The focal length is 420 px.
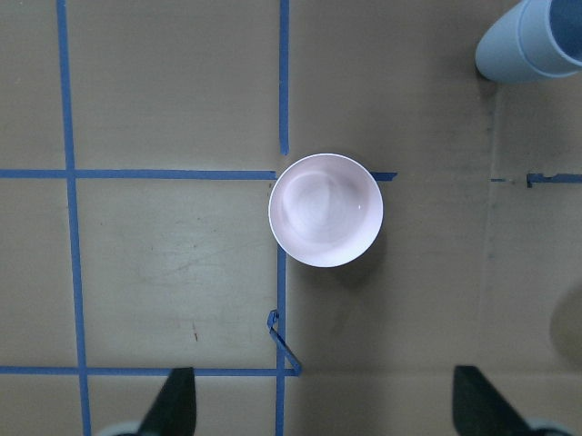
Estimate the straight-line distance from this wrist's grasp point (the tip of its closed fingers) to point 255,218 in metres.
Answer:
0.332

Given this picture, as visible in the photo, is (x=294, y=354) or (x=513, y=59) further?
(x=294, y=354)

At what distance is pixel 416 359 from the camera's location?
0.508 m

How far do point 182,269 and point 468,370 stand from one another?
0.399m

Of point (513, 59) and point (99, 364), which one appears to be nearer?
point (513, 59)

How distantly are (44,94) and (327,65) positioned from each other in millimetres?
313

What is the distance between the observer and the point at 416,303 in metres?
0.498

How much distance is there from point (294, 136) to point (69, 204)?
267mm

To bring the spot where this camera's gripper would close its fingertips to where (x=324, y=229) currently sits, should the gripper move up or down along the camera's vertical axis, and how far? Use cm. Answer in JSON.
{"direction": "up", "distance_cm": 4.5}

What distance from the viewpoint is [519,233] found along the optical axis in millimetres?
487

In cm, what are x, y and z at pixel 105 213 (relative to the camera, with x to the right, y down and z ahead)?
(-21.6, -0.4, 48.0)

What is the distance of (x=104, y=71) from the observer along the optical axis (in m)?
0.457

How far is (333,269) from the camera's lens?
49.1cm

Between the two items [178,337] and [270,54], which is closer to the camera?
[270,54]

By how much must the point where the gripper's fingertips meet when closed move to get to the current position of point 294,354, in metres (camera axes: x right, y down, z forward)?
(-0.013, 0.107, 0.346)

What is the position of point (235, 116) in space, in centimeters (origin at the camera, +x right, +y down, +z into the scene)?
(-6.6, -11.2, 46.5)

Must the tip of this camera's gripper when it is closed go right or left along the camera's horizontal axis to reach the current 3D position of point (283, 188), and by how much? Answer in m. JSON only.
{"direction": "left", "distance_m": 0.025}

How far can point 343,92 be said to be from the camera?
462 millimetres

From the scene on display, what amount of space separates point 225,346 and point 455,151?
35.0 cm

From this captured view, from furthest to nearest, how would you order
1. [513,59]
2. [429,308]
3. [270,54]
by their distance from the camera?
1. [429,308]
2. [270,54]
3. [513,59]

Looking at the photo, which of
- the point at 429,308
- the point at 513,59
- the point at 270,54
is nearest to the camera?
the point at 513,59

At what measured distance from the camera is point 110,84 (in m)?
0.459

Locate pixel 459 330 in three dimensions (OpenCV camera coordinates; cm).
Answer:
(19.7, 13.5, 50.3)

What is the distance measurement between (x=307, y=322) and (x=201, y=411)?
0.569 ft

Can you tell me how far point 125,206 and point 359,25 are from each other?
1.073 feet

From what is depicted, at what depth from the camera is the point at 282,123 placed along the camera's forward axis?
467 millimetres

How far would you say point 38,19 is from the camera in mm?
448
